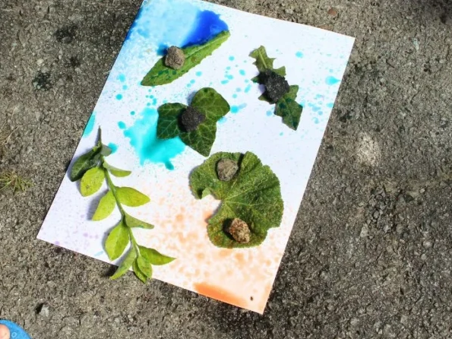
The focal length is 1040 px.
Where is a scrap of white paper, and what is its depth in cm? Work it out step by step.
Location: (234, 134)
Edges: (155, 276), (267, 20)
Apparent size = sqrt((267 - 155)^2 + (276 - 20)^2) = 279 px
Actual size ≈ 28.6 cm
Distance from the camera = focal length * actual size / apparent size = 1040 * 28.6 / 279 = 106.6 cm
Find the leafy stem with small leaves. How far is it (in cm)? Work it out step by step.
Location: (109, 203)
Edges: (90, 150), (147, 280)
Apparent size = sqrt((147 - 90)^2 + (280 - 150)^2) = 142 px
Actual size ≈ 14.2 cm
Distance from the camera = focal length * actual size / apparent size = 1040 * 14.2 / 142 = 104.0 cm
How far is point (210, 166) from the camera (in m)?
1.050
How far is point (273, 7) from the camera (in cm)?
112.5
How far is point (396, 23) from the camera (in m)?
1.095
